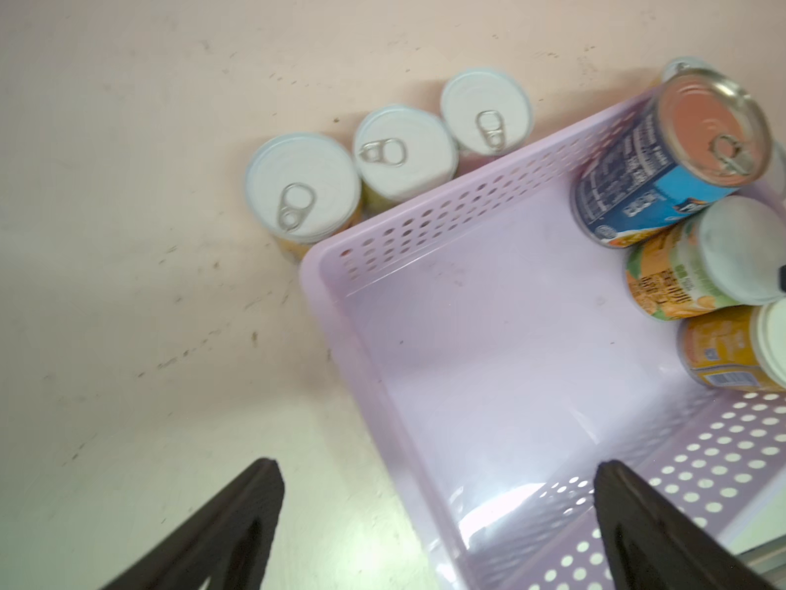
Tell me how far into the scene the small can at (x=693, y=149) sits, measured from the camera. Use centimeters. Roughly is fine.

It's roughly 22 cm from the lens.

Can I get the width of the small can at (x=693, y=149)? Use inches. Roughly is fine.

I'd put it at 3 in.

